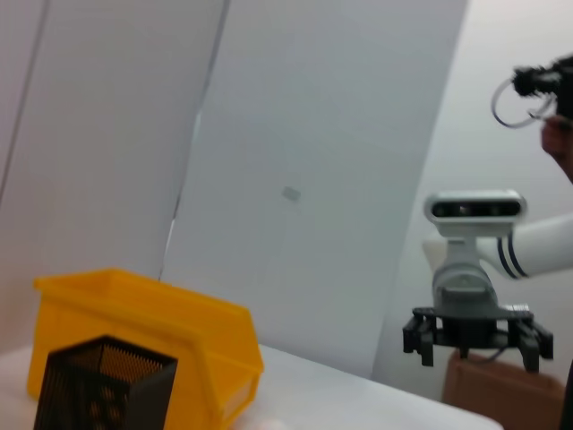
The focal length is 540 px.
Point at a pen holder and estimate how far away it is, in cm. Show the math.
Location: (99, 386)
Endpoints: (42, 383), (173, 383)
Span in the image = 173 − 42 = 131 px
Actual span ≈ 9.8 cm
Depth = focal length × actual span ÷ span in the image = 540 × 9.8 ÷ 131 = 40.4 cm
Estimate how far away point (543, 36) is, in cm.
220.5
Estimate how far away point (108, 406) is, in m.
0.385
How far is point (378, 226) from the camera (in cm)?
93.5
